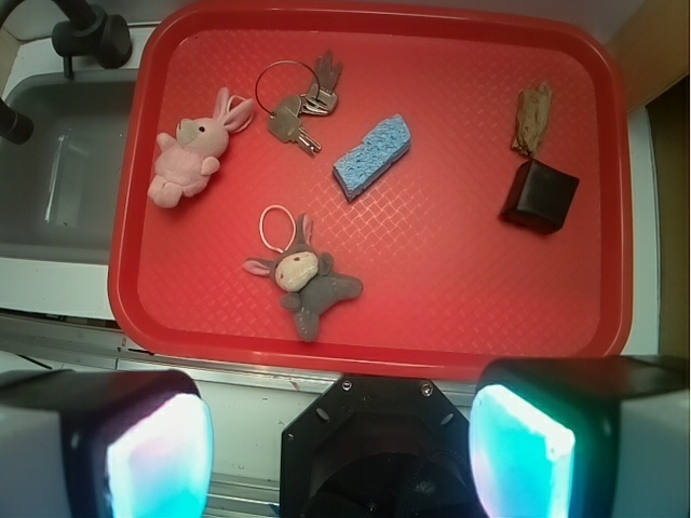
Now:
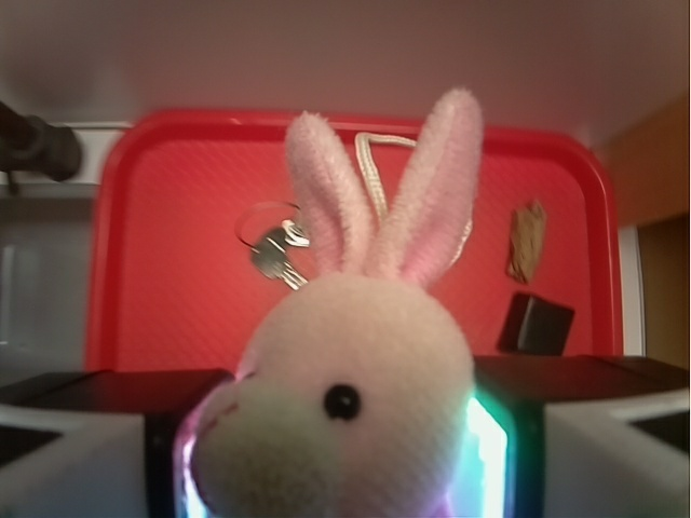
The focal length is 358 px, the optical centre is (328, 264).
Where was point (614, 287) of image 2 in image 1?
[623, 167]
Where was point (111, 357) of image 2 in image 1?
[144, 207]
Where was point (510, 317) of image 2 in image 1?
[514, 188]
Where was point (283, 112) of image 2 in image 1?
[304, 1]
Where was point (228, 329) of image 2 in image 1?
[246, 187]
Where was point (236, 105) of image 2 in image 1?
out of view
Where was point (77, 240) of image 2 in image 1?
[122, 115]
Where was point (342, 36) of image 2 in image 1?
out of view
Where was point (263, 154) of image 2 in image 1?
[286, 39]
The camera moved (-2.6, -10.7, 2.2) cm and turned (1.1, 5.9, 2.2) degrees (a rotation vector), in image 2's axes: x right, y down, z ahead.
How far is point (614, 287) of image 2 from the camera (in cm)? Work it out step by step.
Same point in image 1: (623, 167)
Lens distortion: too large to triangulate
Depth by eye ≈ 28.7 cm
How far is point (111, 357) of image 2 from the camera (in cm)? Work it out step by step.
Same point in image 1: (144, 207)
Lens distortion: too large to triangulate
Depth by eye ≈ 26.0 cm
